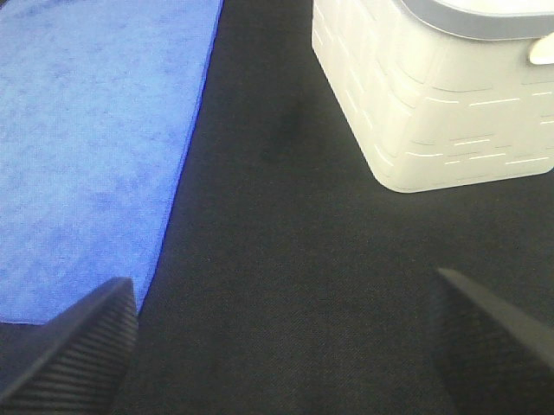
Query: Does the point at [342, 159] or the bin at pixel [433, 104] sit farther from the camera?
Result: point at [342, 159]
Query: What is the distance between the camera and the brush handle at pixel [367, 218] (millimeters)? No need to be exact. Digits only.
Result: not visible
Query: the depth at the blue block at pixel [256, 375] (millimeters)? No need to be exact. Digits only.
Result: not in frame
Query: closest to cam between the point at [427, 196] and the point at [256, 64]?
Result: point at [427, 196]
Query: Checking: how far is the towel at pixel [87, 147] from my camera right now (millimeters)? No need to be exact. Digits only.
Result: 472
